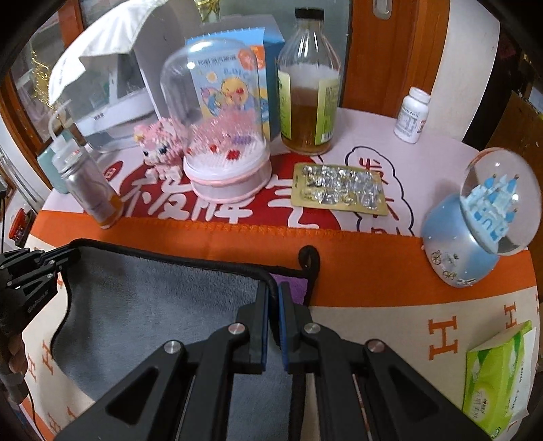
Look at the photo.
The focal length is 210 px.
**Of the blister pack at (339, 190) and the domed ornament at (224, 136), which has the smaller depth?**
I'd say the domed ornament.

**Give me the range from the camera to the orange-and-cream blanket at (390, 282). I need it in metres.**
About 0.178 m.

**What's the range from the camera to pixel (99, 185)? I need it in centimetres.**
18.8 cm.

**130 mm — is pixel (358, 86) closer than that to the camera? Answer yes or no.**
no

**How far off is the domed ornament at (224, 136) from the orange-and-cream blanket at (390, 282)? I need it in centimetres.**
Looks like 22.9 cm.

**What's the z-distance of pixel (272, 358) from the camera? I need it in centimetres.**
The depth is 14.1 cm.

